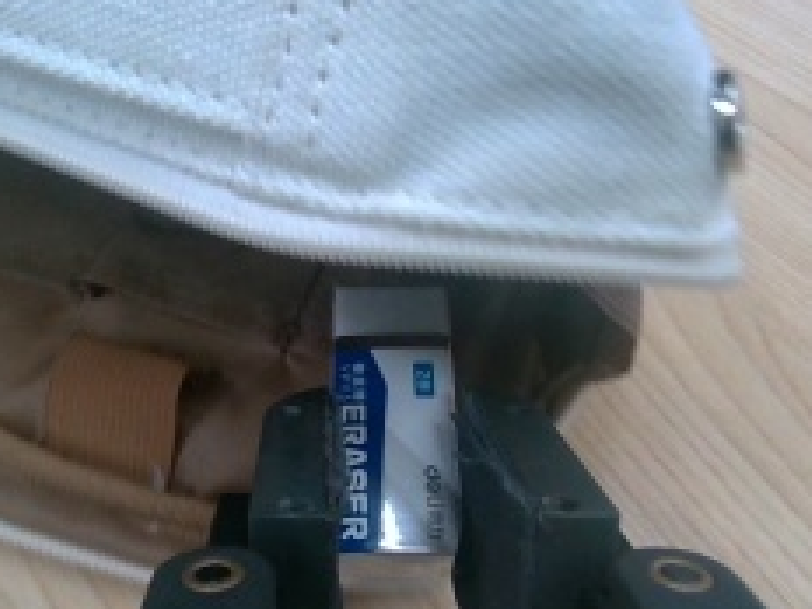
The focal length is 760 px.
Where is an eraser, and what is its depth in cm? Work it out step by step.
Location: (393, 449)
Edge pixels: (390, 290), (401, 562)
Span in pixels = √((401 − 390)² + (562 − 290)²) = 272 px
Real span ≈ 3.4 cm
Distance from the camera = focal length × real span ÷ span in pixels = 760 × 3.4 ÷ 272 = 9.5 cm
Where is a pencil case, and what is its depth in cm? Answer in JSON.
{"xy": [169, 110], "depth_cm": 6.5}
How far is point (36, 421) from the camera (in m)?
0.130
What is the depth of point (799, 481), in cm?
13.6
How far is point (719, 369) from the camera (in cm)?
14.8
